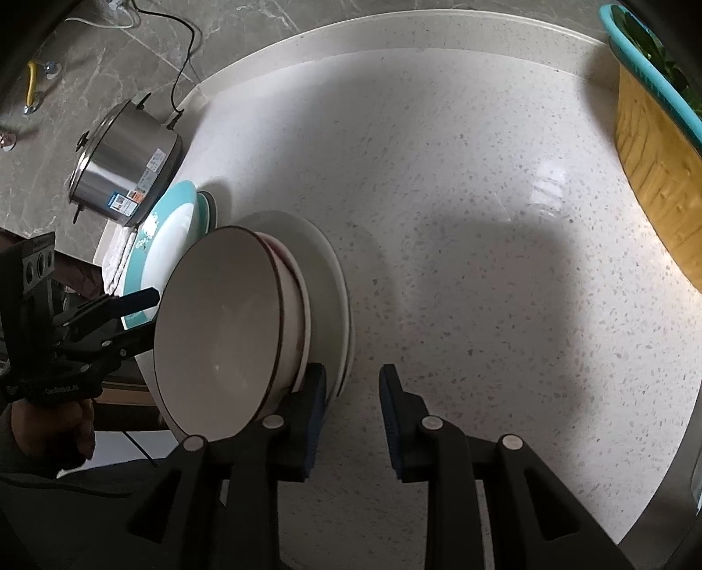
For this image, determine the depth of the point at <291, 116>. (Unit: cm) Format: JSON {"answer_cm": 28.6}
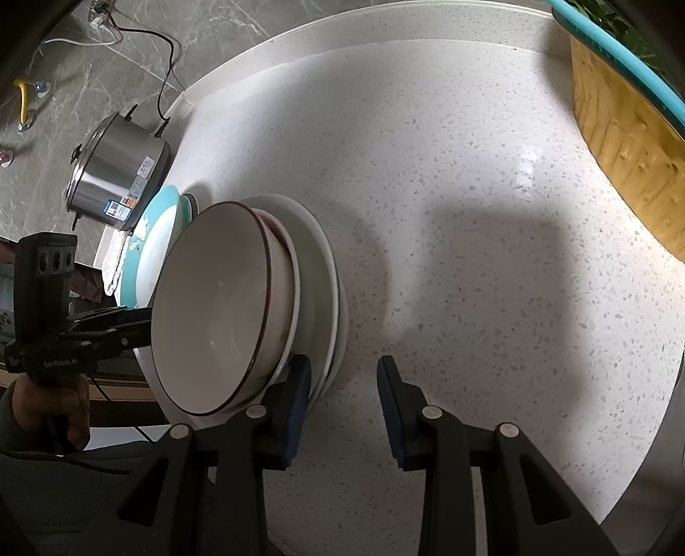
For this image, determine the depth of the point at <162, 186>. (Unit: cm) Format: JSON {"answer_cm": 44.8}
